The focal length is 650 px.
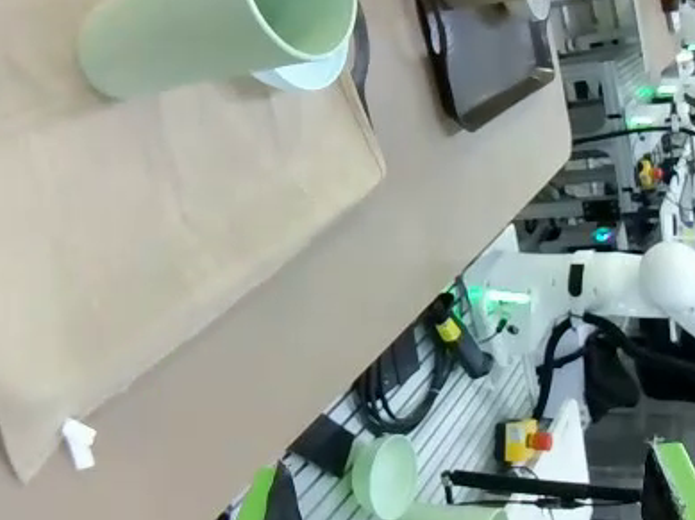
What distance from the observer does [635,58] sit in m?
2.386

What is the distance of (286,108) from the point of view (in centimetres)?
51.8

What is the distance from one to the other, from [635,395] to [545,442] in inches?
62.23

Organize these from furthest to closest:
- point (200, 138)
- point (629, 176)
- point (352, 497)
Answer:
point (629, 176) > point (352, 497) > point (200, 138)

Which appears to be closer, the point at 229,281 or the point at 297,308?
the point at 229,281

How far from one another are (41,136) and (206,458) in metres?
0.250

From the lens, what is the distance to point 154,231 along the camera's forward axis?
413 mm

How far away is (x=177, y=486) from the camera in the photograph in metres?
0.432

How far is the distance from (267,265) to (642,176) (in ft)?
7.392

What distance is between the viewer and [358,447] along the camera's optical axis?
819 millimetres

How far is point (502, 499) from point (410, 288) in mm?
691

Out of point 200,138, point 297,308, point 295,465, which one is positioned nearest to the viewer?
point 200,138

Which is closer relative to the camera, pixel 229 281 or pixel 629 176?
pixel 229 281

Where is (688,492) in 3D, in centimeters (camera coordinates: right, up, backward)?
(6.2, -4.4, -10.3)

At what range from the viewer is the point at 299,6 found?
34.2cm

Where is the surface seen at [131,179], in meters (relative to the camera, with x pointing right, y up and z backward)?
(-0.139, 0.050, -0.401)

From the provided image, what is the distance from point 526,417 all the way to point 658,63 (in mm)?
1698

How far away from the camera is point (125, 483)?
0.397 m

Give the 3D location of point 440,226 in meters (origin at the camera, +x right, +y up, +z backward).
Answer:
(0.106, 0.039, -0.736)

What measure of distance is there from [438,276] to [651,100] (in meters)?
2.169

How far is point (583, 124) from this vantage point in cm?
278.8

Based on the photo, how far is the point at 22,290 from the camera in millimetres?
335

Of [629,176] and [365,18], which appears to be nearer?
[365,18]
